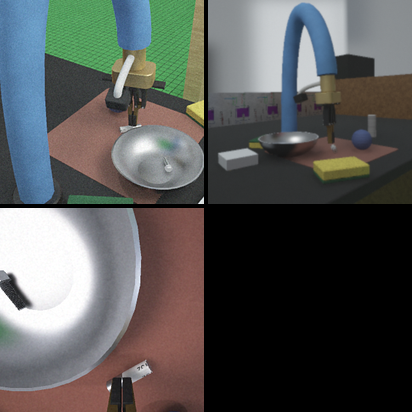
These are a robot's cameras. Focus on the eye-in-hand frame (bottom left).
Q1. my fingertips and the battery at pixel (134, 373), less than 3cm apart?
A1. yes

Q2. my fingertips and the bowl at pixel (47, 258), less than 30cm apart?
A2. yes

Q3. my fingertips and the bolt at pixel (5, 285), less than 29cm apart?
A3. yes

